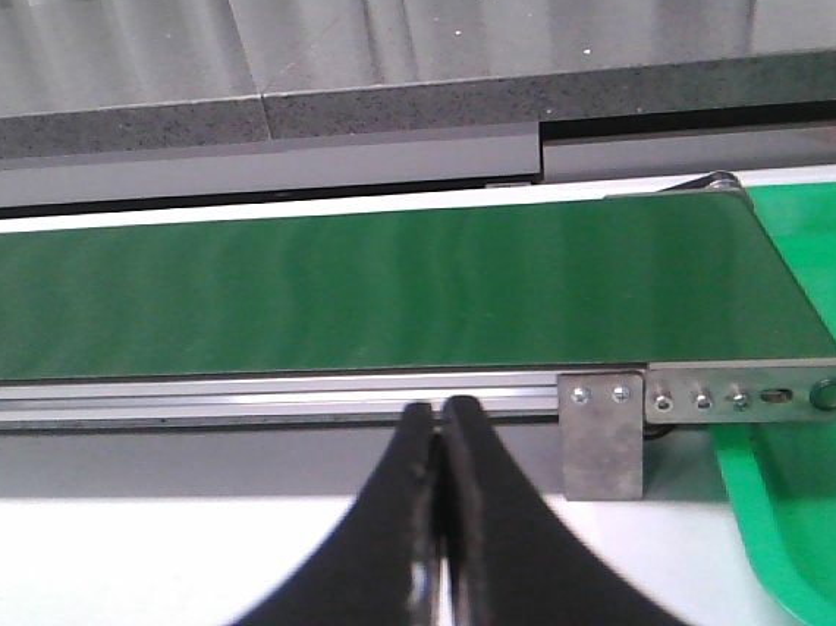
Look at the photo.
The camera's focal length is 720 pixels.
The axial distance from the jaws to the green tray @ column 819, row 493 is 15.3 cm.
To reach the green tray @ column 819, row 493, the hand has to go right.
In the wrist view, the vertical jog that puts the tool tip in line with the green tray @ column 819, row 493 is 12.8 cm down.
